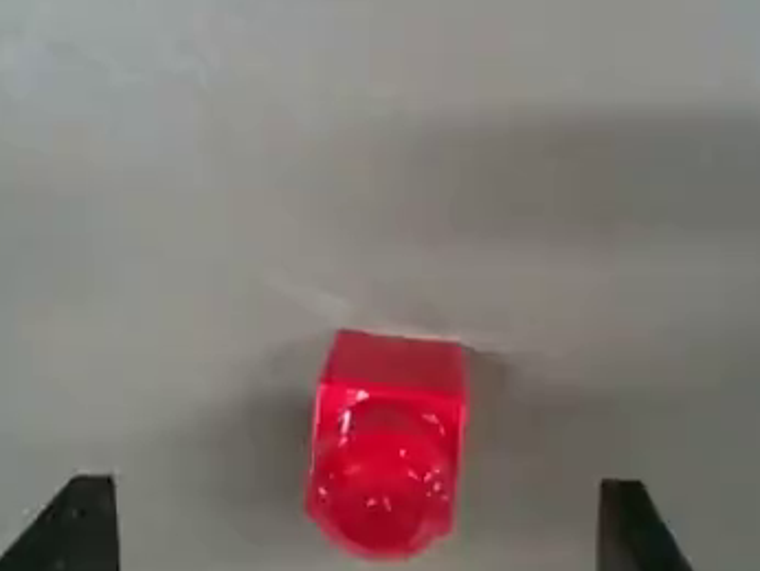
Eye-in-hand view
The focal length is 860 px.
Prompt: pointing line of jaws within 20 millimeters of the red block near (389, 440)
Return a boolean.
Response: true

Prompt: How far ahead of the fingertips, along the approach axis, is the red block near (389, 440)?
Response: 0.8 centimeters

